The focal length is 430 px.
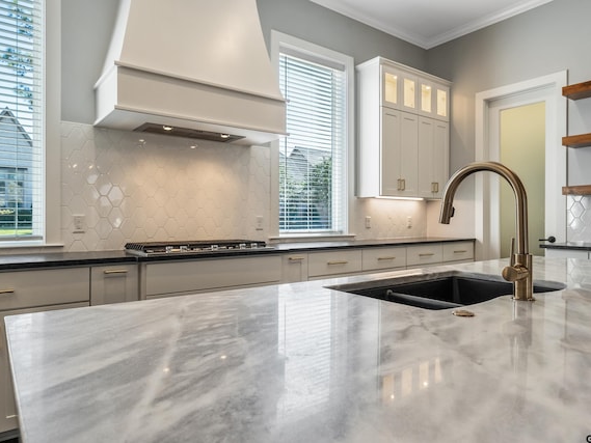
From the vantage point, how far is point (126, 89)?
2294 millimetres

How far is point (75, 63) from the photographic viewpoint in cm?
266

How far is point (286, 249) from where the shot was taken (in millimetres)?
2803

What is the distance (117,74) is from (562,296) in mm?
2240

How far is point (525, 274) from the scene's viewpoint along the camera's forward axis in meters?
1.09

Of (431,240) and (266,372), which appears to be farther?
(431,240)

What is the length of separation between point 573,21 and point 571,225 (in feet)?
5.70

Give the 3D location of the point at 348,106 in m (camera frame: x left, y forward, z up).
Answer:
(-0.50, 4.03, 1.09)

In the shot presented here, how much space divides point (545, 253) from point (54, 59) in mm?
3704

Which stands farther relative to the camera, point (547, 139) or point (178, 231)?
point (547, 139)

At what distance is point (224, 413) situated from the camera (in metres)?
0.47

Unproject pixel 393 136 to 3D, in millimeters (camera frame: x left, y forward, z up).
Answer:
(-907, 3964, 791)

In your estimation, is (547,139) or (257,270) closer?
(257,270)

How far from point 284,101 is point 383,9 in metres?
1.84

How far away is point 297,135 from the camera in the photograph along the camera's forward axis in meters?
3.74

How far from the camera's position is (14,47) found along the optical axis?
2516 millimetres

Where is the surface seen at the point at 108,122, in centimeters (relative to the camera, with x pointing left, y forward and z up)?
(114, 261, 60)

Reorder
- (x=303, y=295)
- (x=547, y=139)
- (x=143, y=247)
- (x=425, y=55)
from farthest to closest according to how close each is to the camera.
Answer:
(x=425, y=55) → (x=547, y=139) → (x=143, y=247) → (x=303, y=295)

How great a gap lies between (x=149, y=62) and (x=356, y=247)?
1.88 m

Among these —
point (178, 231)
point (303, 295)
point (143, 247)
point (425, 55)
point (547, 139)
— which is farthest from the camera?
point (425, 55)

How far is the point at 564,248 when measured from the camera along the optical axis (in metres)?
3.15

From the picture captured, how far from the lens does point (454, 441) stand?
1.34ft

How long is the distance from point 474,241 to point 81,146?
362cm
